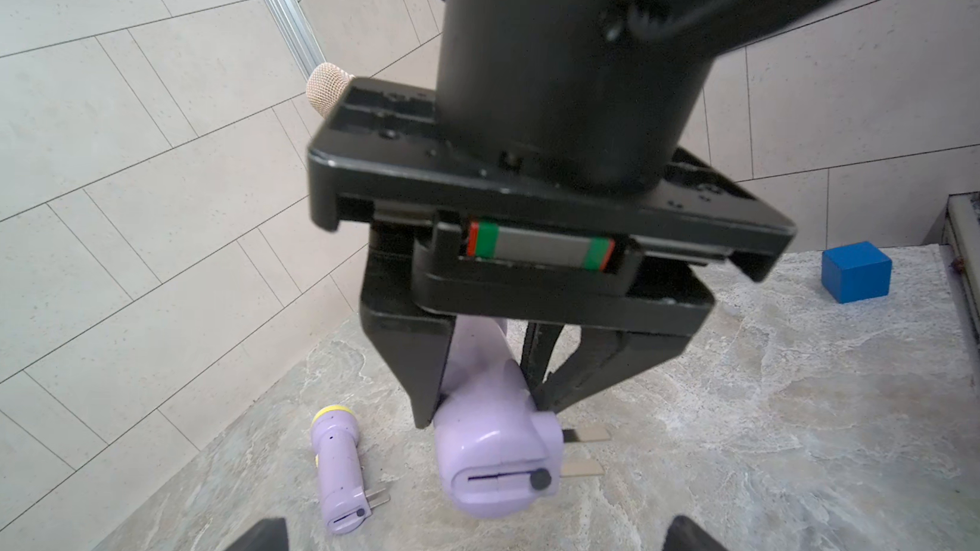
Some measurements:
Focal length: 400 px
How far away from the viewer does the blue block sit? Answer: 291 millimeters
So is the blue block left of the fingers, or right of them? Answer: right
